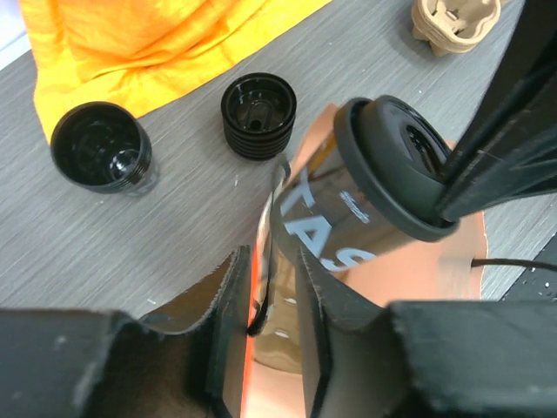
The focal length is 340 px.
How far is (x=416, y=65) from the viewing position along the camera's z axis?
1.702 feet

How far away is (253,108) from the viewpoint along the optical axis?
0.41 metres

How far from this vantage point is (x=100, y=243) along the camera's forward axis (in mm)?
437

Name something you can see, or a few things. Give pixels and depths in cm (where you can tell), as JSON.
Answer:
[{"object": "bag", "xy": [444, 261]}, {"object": "orange cloth", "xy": [157, 43], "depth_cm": 41.5}, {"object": "table", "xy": [174, 235], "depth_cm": 44.8}, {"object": "cup", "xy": [335, 231], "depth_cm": 19.2}]

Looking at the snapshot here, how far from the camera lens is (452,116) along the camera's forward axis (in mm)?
513

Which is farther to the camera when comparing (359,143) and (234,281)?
(359,143)

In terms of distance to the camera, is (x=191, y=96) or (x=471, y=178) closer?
(x=471, y=178)

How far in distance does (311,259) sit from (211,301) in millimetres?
49

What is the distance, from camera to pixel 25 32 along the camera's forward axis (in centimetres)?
47.0

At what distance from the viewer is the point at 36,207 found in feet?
1.43

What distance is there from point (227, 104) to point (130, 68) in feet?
0.51

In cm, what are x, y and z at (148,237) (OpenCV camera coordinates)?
(-17.1, 3.4, 44.4)

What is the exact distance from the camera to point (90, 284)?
42.9 centimetres

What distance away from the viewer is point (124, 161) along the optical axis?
42.0 cm

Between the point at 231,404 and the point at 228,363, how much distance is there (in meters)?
0.01

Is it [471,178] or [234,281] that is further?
[471,178]

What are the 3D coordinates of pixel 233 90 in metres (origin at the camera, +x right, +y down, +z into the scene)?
(-0.054, -0.143, 0.406)

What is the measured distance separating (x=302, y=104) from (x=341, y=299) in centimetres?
44.0
